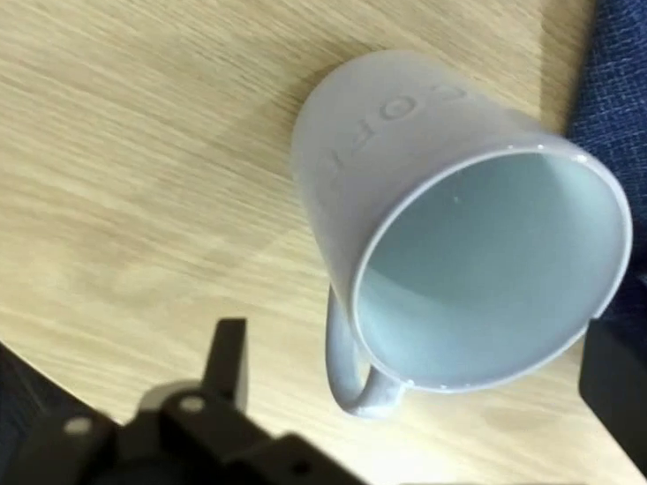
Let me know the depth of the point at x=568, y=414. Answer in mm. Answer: The camera is 437mm from the point at x=568, y=414.
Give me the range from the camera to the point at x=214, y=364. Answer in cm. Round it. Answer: It's roughly 13cm from the lens.
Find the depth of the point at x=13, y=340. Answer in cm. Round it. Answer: Maybe 33cm.
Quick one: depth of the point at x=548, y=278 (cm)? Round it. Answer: 22cm, roughly.
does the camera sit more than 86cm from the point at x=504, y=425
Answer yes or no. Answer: No
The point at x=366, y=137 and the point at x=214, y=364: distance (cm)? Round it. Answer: It's about 11cm.
